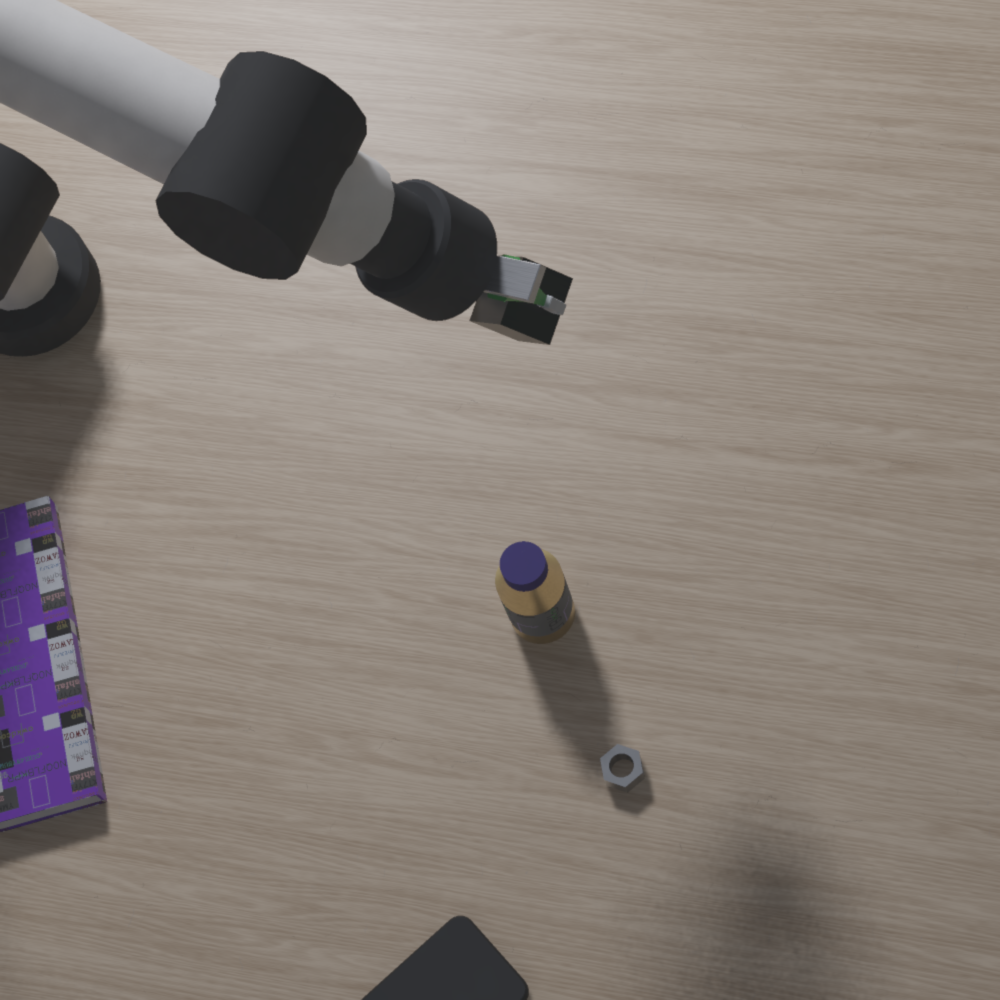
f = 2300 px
(1) Find the real distance, not the image one, between the nut at 622,755 and the spot at 264,145.
Solution: About 52 cm.
(2) In this picture, how far from the camera is the bottle at 534,593?
Solution: It's 148 cm away.
(3) How far away from the viewer does the nut at 622,755 sit?
Solution: Its depth is about 150 cm.
(4) Give me the depth of the spot at 255,230.
Solution: About 116 cm.
(5) Can you tell how far the spot at 207,840 is from the camera?
Solution: It's 153 cm away.
(6) I want the one farther from the camera, the spot at 290,152 or the spot at 12,122.
Solution: It would be the spot at 12,122.
